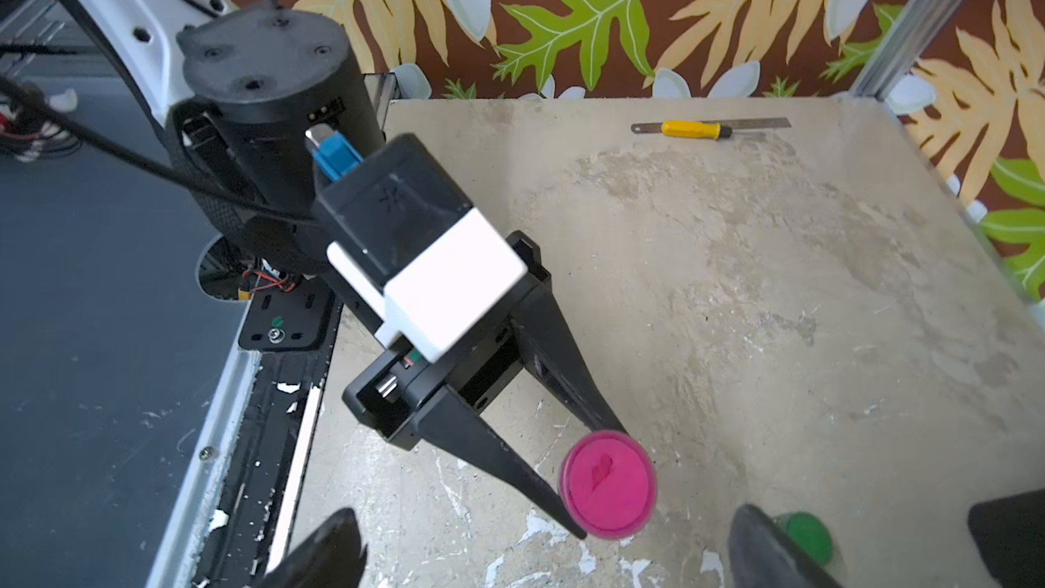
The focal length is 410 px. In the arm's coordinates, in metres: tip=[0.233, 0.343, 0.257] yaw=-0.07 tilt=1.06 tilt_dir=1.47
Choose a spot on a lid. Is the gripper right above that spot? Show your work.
Lid: at (609, 476)
Spot straight below the gripper: (524, 574)
Offset right in the image ~ 0.025 m
Offset up in the image ~ 0.021 m
Image right, in the arm's axes = (cos(yaw), sin(yaw)) = (cos(-0.07), sin(-0.07)) = (0.998, -0.070)
Image up, in the arm's axes = (-sin(yaw), cos(yaw)) = (0.070, 0.998)
Move = offset right * image right + offset up * image up = 0.025 * (0.998, -0.070) + 0.021 * (0.070, 0.998) = (0.026, 0.019) m
Target = tip + move = (0.233, 0.343) + (0.026, 0.019) = (0.259, 0.362) m
Distance to move = sqrt(0.026**2 + 0.019**2) = 0.032 m
Lined up (within 0.02 m)? 0.032 >= 0.02, so no
